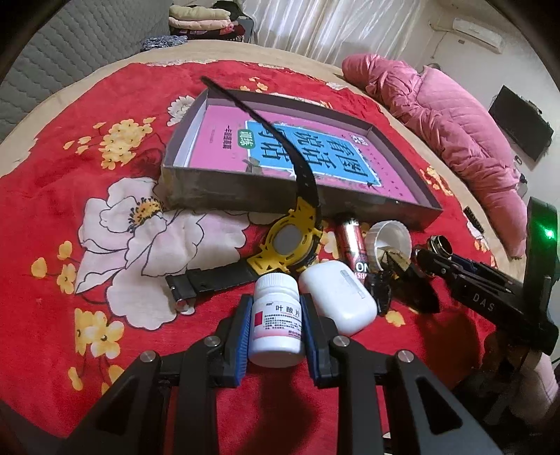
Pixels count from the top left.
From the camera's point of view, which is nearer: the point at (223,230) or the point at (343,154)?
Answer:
That's the point at (223,230).
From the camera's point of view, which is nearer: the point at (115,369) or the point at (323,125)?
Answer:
That's the point at (115,369).
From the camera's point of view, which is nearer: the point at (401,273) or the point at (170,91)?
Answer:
That's the point at (401,273).
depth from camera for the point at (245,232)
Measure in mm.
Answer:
That's 165 millimetres.
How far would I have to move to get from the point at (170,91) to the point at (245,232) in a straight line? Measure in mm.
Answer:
Somewhere around 326 millimetres.
